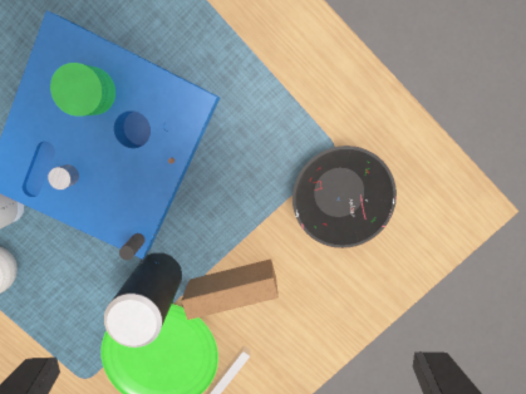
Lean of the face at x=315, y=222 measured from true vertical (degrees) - 37 deg
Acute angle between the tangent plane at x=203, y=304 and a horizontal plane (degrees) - 0 deg
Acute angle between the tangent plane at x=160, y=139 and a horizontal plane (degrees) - 0 deg
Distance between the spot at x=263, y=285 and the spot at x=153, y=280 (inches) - 4 inches
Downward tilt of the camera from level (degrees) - 79 deg
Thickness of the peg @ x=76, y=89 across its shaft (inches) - 2 inches
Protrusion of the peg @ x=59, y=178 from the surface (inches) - 1 inch
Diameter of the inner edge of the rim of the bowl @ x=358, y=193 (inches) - 4 inches
